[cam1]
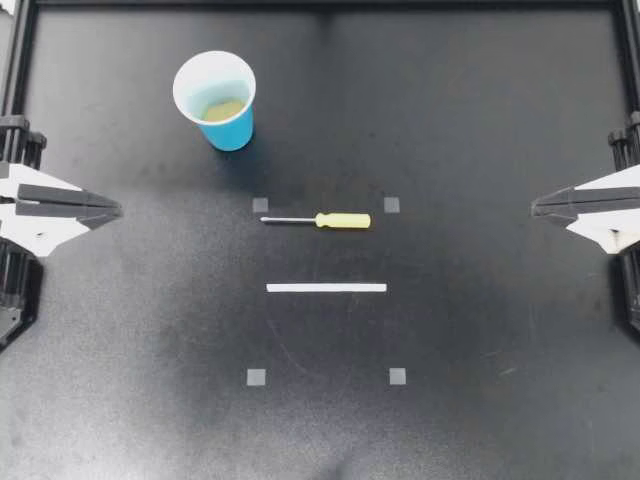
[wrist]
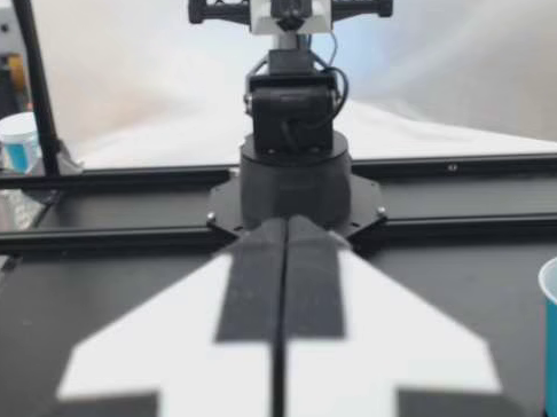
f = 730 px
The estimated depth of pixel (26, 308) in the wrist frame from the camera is 71.2 cm.
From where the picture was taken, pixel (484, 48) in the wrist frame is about 95.3 cm away.
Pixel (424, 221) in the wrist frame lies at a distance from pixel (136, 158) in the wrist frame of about 40.5 cm.
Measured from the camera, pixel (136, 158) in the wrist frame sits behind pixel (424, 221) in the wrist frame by 17.2 cm.
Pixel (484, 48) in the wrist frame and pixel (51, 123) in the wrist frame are 56.6 cm apart.
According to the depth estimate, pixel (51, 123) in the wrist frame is 94.4 cm from the camera.
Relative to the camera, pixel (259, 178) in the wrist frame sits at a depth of 76.9 cm.
